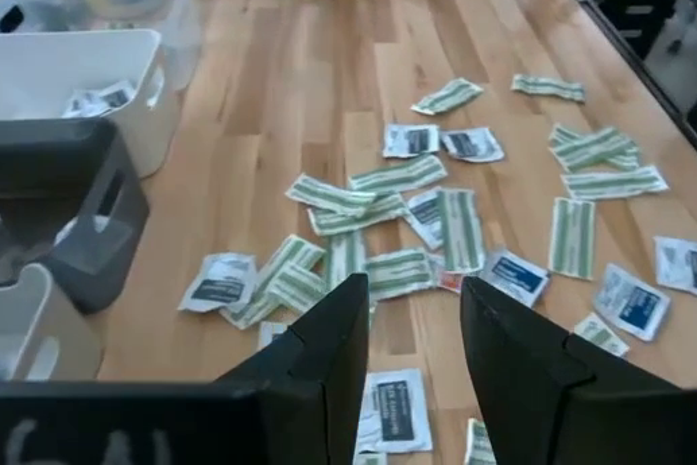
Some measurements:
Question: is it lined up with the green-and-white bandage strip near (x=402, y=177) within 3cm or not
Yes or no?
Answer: No

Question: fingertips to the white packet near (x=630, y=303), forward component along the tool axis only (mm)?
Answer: 195mm

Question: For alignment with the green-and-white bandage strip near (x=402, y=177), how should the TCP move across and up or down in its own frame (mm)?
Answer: 7mm right / 43mm down

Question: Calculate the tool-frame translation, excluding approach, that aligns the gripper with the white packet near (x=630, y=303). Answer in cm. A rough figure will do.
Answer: 18cm right / 11cm down

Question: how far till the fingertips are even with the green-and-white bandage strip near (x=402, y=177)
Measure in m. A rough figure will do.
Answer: 0.31m

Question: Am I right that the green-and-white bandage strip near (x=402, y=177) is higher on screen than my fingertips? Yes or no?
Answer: Yes

